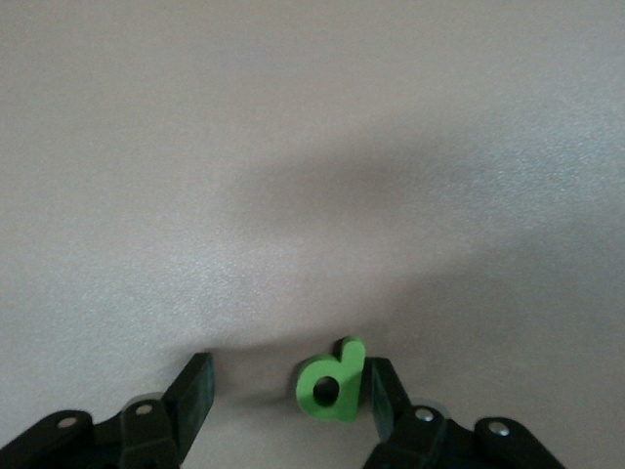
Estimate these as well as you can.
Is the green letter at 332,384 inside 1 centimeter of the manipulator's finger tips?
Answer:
No.
